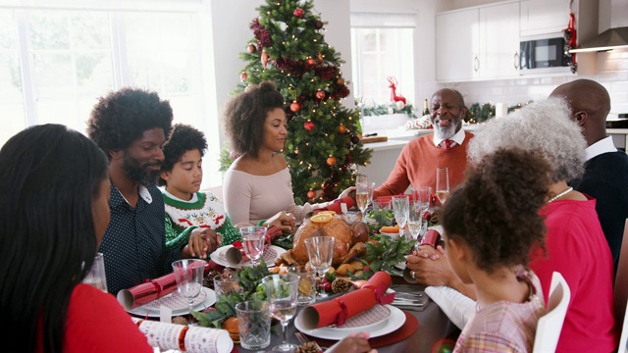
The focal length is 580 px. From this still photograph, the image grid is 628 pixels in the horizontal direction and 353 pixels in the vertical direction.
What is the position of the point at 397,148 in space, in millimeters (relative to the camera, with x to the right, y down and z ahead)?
(805, -268, 5520)

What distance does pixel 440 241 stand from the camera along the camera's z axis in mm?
2176

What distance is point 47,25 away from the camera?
445 centimetres

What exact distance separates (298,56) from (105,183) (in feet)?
10.9

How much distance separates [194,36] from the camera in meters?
5.11

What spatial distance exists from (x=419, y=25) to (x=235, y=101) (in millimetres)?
4586

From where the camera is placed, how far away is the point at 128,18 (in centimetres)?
480

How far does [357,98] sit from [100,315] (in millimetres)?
6088

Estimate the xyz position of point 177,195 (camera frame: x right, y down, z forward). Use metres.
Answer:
(-0.59, 0.08, 2.48)

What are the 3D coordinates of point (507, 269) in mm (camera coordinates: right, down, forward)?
(406, 194, 1206)

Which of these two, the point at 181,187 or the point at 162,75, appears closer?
the point at 181,187

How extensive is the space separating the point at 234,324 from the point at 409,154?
2475mm

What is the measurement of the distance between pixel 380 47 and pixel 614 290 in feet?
18.9

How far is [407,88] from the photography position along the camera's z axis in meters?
7.32

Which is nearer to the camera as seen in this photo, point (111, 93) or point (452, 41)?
point (111, 93)

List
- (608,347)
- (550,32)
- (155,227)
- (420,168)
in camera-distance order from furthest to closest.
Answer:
(550,32) > (420,168) > (155,227) > (608,347)

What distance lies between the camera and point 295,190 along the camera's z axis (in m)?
4.37

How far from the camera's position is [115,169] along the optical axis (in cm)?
205

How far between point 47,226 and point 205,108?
4360 mm

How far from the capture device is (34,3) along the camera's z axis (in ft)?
13.8

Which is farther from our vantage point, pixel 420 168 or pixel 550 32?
pixel 550 32

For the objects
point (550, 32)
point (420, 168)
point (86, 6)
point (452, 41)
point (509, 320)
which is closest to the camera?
point (509, 320)

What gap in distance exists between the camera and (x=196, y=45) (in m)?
5.11
